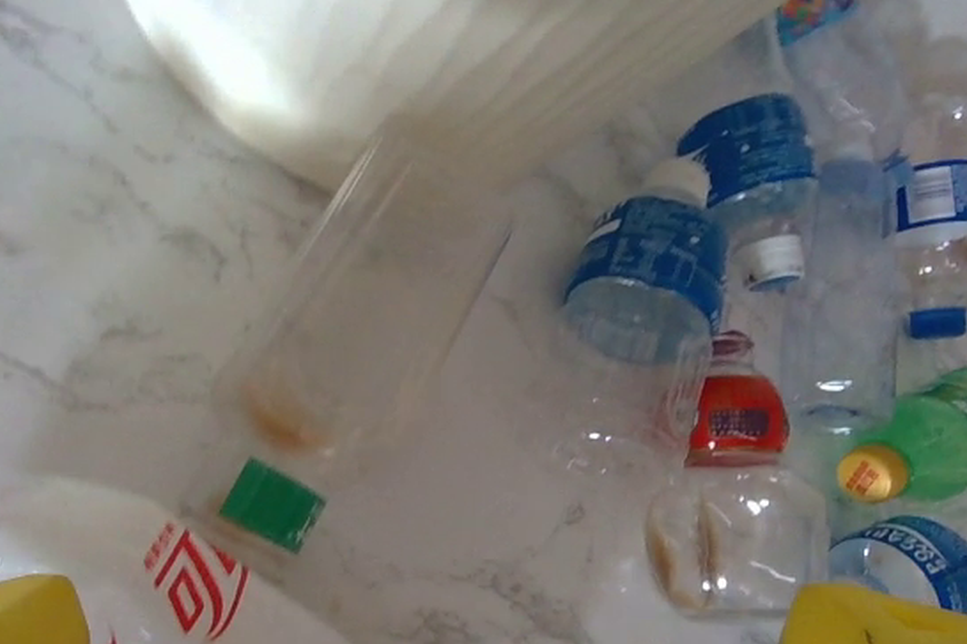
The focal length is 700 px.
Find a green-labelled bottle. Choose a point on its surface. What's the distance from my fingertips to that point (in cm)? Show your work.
Where the fingertips would meet: at (433, 616), depth: about 9.5 cm
Green-labelled bottle: at (934, 448), depth: about 36.5 cm
Ahead = object depth - fingertip depth = 36.5 - 9.5 = 27.0 cm
Right of the fingertips: about 26.9 cm
Down from the fingertips: about -0.4 cm
Distance = sqrt(ahead^2 + right^2 + down^2) = sqrt(27.0^2 + 26.9^2 + (-0.4)^2) = 38.1 cm
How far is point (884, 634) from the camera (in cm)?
7.5
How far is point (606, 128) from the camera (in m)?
0.368
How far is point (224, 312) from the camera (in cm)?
24.9
